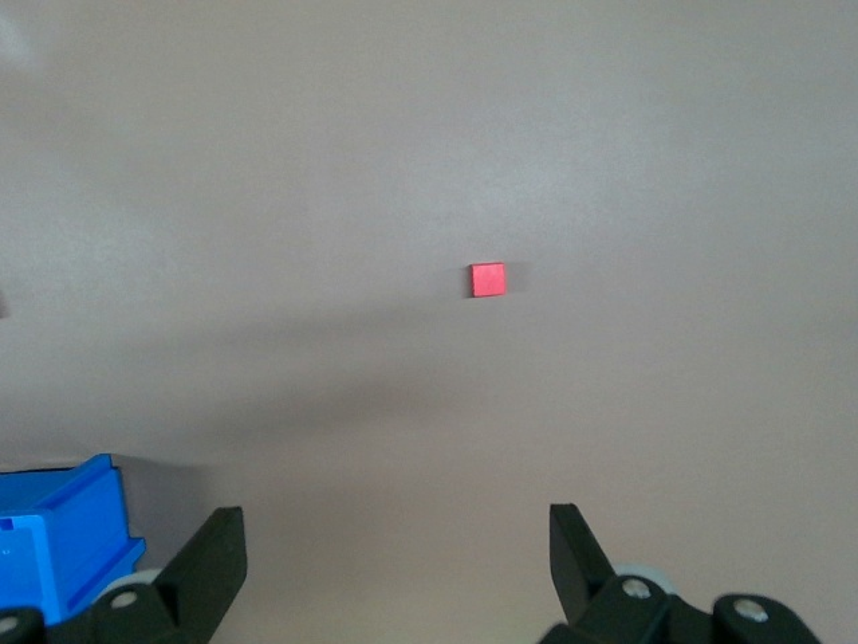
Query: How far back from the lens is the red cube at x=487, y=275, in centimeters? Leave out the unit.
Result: 59.4
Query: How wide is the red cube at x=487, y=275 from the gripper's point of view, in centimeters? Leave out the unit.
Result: 3.7
